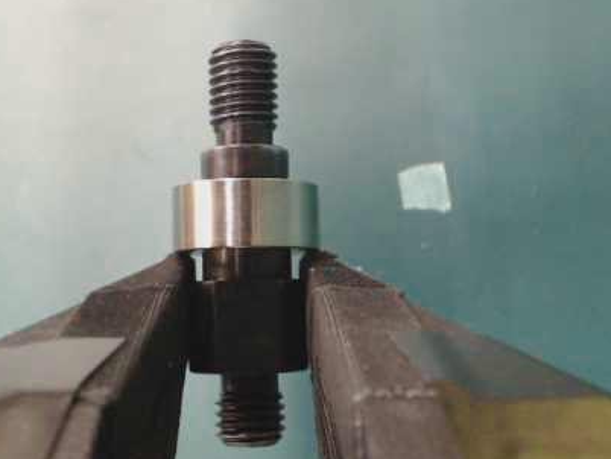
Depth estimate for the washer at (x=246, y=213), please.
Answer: 16cm.
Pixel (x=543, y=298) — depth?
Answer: 22cm.
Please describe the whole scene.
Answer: Two dark gripper fingers reach in from the bottom corners, on either side of a dark metal part with a shiny silver ring around it. Behind them is a plain teal surface with a small pale patch on the right.
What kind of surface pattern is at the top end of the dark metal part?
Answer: Screw thread ridges
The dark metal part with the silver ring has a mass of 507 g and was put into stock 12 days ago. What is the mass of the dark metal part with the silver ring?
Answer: Its mass is 507 g.
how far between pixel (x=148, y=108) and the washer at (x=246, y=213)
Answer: 11cm.
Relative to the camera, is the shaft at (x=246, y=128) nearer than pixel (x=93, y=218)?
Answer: Yes.
